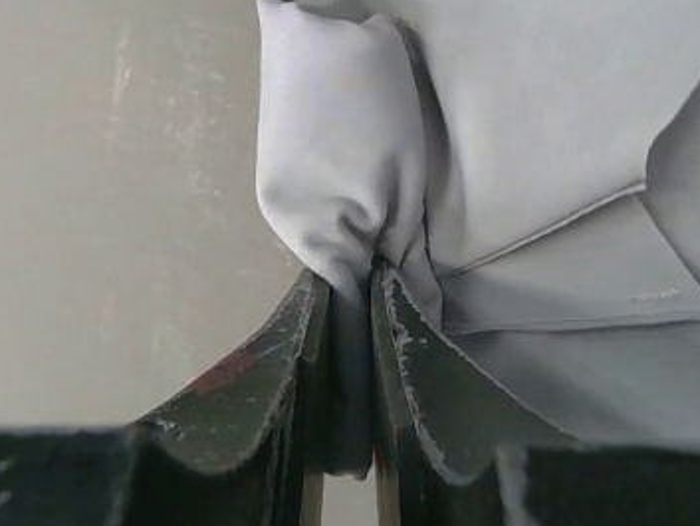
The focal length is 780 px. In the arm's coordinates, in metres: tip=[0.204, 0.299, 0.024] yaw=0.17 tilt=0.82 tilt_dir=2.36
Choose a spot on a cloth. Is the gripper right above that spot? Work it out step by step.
Cloth: at (679, 86)
Going straight down, the gripper lands at: (387, 263)
Gap right in the picture ≈ 0.055 m
Gap up in the picture ≈ 0.040 m
Picture right, in the arm's axes = (cos(yaw), sin(yaw)) = (cos(0.17), sin(0.17)) = (0.986, 0.169)
Picture up, in the arm's axes = (-sin(yaw), cos(yaw)) = (-0.169, 0.986)
Move = gap right × picture right + gap up × picture up = 0.055 × (0.986, 0.169) + 0.040 × (-0.169, 0.986) = (0.047, 0.049) m
New position = tip + move = (0.204, 0.299) + (0.047, 0.049) = (0.251, 0.348) m
Distance to move = √(0.047² + 0.049²) = 0.068 m
Lined up (within 0.02 m)? 0.068 ≥ 0.02, so no
